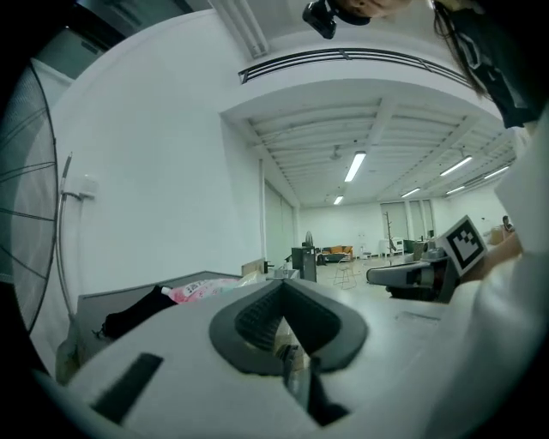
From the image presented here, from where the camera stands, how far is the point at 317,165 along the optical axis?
9.328 feet

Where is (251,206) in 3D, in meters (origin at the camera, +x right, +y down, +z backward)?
(-0.365, -0.162, -1.809)

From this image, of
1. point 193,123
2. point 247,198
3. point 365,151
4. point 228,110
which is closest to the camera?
point 193,123

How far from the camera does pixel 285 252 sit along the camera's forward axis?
385.4 centimetres

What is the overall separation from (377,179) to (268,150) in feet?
11.323

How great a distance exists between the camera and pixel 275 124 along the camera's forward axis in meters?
1.669

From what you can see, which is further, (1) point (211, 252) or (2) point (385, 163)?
(2) point (385, 163)

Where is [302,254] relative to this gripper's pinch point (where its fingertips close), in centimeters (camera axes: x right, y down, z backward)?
(50.6, 71.0, -250.6)

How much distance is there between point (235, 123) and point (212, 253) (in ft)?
5.033

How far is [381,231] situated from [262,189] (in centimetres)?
509.7

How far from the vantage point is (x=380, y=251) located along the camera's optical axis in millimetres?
4481

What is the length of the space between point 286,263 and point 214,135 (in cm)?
356.4

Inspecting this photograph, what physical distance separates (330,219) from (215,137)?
188.91 inches

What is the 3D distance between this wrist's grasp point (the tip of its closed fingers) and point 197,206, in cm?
104.0

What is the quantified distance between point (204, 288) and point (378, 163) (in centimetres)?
377.5

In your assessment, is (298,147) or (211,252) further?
(298,147)

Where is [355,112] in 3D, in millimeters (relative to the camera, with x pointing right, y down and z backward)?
(1082, -1460, -1347)

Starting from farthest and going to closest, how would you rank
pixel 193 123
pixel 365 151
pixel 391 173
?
pixel 391 173 > pixel 365 151 > pixel 193 123

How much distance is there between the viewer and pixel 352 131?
1698 mm

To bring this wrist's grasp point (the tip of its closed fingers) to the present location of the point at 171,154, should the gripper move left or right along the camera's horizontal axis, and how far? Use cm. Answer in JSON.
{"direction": "left", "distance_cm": 73.5}

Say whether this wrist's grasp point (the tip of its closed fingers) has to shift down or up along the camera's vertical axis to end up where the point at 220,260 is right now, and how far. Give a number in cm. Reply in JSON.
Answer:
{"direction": "down", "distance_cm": 34.0}

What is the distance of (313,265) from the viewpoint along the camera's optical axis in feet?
8.720

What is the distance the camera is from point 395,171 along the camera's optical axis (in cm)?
282.7

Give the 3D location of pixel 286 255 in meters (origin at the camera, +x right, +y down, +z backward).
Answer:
(0.294, 1.212, -3.988)

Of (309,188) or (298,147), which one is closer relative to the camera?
(298,147)

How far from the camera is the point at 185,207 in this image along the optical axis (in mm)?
815

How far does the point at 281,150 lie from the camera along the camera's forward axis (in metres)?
2.260
